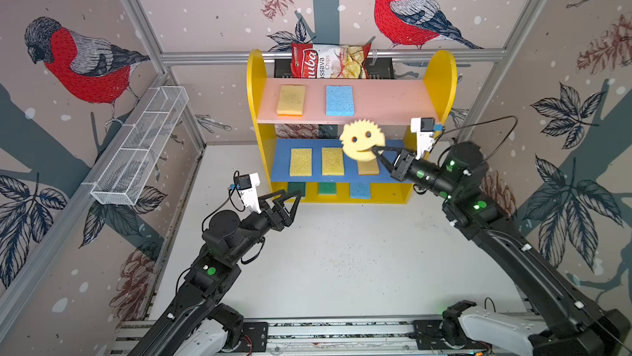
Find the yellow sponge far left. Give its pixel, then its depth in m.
(332, 160), 0.958 m
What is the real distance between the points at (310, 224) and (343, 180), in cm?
20.1
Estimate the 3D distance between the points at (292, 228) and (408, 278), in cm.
41.5
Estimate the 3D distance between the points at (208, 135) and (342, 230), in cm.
74.6
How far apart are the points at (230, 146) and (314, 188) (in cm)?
45.9
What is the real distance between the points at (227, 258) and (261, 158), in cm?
37.8
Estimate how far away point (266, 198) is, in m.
0.679
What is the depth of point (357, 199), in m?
1.019
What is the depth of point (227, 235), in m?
0.497
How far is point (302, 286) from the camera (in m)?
0.839
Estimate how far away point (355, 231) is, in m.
0.955
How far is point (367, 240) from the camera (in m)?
0.932
